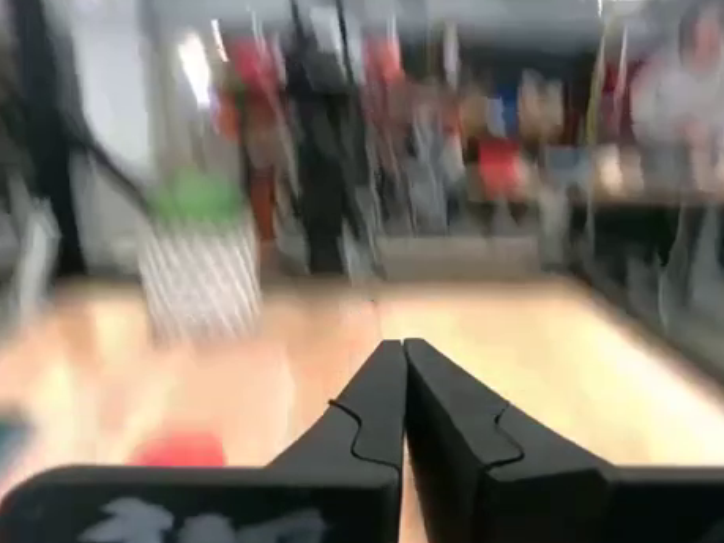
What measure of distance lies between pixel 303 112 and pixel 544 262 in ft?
1.43

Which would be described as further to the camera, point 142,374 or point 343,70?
point 343,70

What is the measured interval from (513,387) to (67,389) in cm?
40.2

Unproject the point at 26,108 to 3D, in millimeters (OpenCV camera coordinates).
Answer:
(-417, -202, 621)

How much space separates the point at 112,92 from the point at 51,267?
380.6 cm

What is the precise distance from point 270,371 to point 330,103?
278 mm

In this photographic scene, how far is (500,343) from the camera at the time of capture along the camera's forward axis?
547 millimetres

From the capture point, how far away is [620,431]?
40.3 cm

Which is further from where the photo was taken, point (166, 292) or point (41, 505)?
point (166, 292)

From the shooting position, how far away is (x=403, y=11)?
3.42 m

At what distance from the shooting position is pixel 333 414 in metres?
0.07

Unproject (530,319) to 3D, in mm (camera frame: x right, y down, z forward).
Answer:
(198, 57, 606)

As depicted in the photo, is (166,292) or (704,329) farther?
(704,329)

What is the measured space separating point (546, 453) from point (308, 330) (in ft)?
1.71

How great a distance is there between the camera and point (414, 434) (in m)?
0.09

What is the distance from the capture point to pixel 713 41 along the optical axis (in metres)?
2.81

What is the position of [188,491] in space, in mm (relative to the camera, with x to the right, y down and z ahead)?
(-12, 15, 34)

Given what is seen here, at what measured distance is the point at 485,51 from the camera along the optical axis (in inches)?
138.09

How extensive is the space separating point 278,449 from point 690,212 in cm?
319.0

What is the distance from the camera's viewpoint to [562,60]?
3.49 meters

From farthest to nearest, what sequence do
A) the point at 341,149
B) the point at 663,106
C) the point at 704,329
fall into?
the point at 663,106
the point at 704,329
the point at 341,149

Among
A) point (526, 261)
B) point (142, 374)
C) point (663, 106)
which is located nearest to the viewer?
point (142, 374)

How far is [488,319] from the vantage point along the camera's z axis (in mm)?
605
